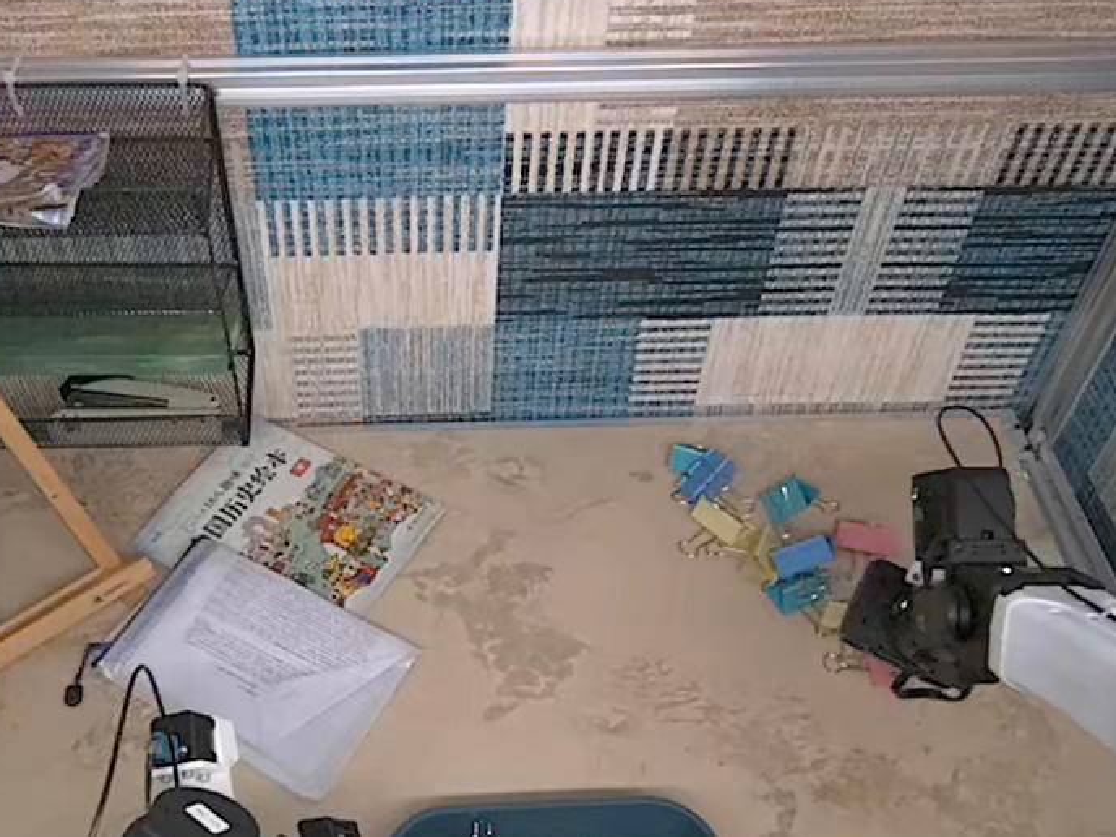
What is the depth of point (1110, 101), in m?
0.998
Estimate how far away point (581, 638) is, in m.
1.062
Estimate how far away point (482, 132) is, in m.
1.019
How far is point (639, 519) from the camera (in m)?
1.153
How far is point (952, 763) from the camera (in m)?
0.977
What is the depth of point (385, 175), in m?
1.051
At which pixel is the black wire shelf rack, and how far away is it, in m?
(135, 302), 1.139 m
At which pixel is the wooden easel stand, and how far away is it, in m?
(117, 581), 1.050 m
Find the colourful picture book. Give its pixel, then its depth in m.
(343, 526), 1.139 m
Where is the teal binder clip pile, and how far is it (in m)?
(792, 495), 1.112 m
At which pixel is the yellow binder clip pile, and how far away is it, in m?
(719, 523), 1.140 m
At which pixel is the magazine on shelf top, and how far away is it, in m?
(8, 180), 0.887 m
